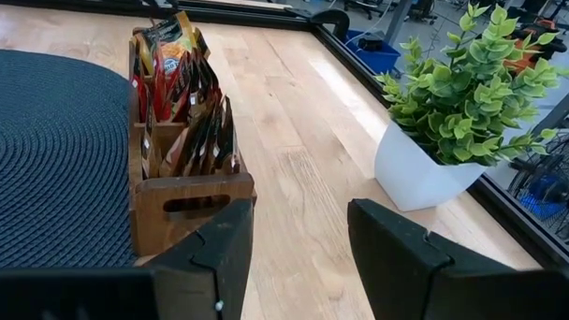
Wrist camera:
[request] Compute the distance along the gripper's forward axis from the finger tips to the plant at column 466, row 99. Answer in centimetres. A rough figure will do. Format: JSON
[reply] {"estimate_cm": 11}
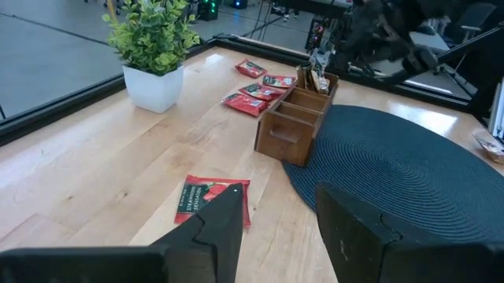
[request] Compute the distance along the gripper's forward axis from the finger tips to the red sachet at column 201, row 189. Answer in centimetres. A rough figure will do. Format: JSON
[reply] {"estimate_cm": 16}
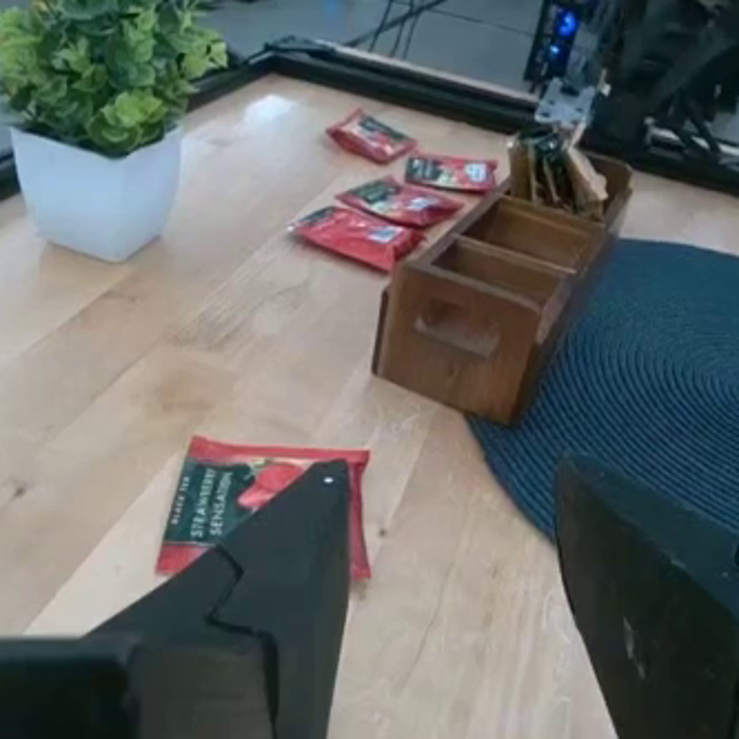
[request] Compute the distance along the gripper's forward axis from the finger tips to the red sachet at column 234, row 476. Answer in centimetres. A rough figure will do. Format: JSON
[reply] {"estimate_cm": 16}
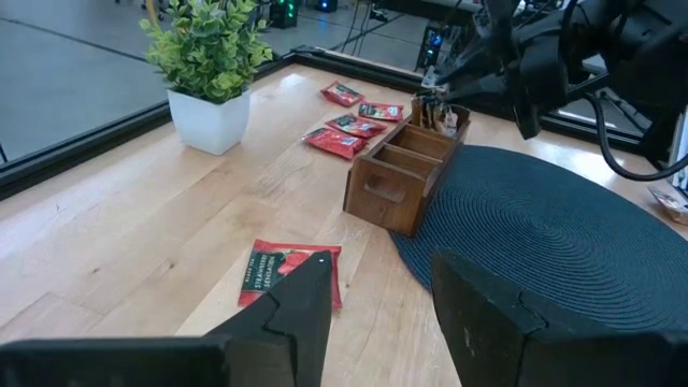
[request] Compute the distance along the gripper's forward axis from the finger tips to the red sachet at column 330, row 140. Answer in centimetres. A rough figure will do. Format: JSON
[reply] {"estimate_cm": 37}
